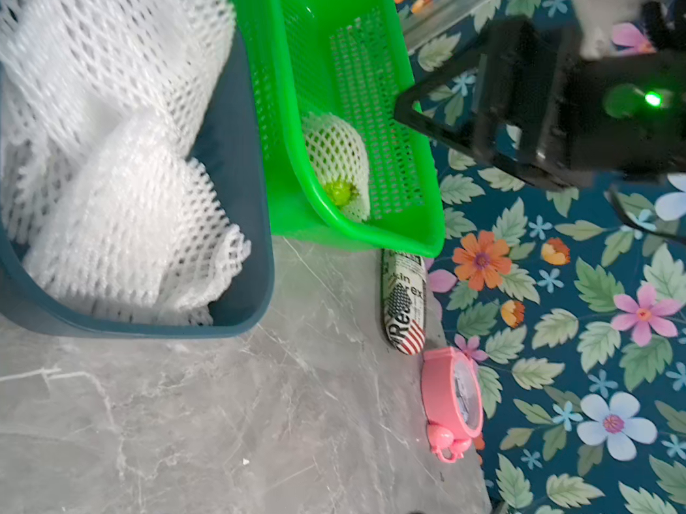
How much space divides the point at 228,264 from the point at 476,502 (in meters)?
0.554

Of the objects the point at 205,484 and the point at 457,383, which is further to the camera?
the point at 457,383

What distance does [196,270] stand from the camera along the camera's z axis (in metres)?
0.267

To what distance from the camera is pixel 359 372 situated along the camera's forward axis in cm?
46.9

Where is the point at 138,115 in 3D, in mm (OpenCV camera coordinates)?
(-109, -70, 227)

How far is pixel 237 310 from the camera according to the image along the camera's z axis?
27.4 centimetres

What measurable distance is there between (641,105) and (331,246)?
12.06 inches

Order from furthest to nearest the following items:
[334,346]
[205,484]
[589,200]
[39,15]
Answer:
[589,200]
[334,346]
[205,484]
[39,15]

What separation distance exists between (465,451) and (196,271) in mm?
480

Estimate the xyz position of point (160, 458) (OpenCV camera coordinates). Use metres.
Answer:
(-0.112, 0.116, 0.250)

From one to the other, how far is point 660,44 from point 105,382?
1.070 feet

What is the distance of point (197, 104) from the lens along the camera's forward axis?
11.74 inches

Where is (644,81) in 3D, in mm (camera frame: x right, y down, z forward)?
(138, -75, 224)

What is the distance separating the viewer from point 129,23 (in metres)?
0.236

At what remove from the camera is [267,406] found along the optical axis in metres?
0.339

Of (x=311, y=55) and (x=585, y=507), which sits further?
(x=585, y=507)

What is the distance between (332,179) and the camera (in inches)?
15.53

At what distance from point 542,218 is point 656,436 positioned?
313mm

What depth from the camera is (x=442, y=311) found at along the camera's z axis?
0.774 meters

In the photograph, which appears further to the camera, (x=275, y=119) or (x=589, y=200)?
(x=589, y=200)

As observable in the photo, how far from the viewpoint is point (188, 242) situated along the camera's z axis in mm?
275

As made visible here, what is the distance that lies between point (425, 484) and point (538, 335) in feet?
0.964

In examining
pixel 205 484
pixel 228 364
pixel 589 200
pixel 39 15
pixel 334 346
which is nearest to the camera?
pixel 39 15
